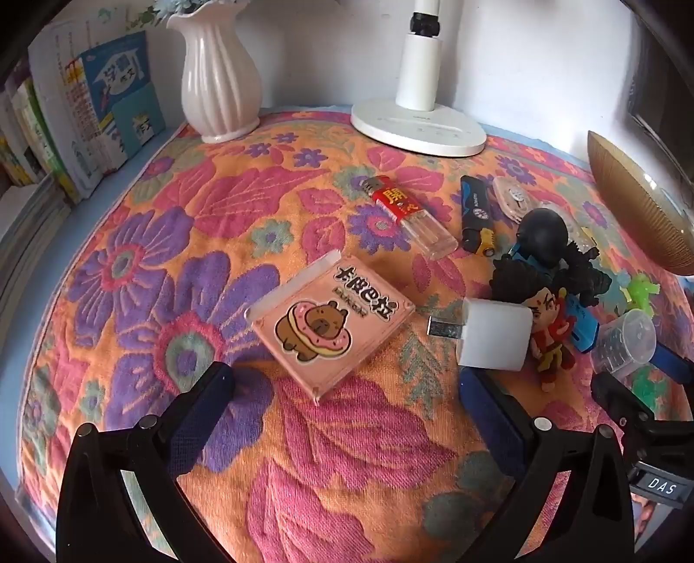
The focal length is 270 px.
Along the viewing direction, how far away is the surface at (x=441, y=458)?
9.1 cm from the camera.

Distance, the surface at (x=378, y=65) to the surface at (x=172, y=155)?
Estimated: 28.6 cm.

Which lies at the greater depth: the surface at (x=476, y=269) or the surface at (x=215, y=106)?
The surface at (x=215, y=106), it's more distant.

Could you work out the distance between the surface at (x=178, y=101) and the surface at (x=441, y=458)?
About 54.2 cm, straight-line.

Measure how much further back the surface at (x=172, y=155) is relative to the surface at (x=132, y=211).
About 5.0 cm.

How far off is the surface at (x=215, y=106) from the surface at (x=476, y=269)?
Somewhere around 26.6 cm.

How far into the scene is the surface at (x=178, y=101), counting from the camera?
Depth: 29.9 cm.

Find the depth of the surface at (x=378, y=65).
26.6 cm, roughly.

